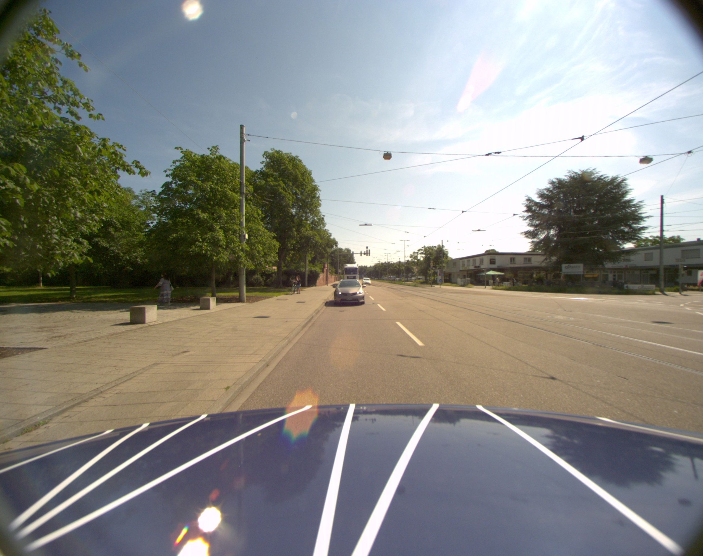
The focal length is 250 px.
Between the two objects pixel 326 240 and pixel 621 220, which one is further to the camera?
pixel 621 220

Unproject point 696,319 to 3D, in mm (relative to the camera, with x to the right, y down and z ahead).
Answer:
(14285, 1597, 10247)

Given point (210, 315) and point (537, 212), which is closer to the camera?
point (210, 315)

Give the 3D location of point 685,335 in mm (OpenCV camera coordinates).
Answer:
(9998, 1627, 7422)

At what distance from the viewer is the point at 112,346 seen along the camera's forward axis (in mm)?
5583

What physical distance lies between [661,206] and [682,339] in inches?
1478

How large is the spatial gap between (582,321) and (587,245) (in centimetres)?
3959

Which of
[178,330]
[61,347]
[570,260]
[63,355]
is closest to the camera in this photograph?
[63,355]

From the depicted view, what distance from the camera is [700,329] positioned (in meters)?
8.27

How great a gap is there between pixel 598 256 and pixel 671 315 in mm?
34480

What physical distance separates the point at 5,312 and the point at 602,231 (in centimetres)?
5403

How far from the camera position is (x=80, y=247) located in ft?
47.9

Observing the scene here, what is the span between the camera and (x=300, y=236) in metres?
24.2

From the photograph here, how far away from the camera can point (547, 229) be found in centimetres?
4047

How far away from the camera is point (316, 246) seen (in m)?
24.1

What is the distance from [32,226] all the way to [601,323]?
17336 mm

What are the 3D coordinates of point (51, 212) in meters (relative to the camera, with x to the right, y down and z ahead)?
(-6.72, -1.52, 5.52)

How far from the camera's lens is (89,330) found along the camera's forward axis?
272 inches

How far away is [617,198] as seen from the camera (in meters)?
35.6

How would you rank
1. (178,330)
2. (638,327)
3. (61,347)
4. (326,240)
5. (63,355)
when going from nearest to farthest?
(63,355)
(61,347)
(178,330)
(638,327)
(326,240)

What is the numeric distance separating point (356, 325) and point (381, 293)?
15.7 meters

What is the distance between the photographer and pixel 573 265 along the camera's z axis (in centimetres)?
3824
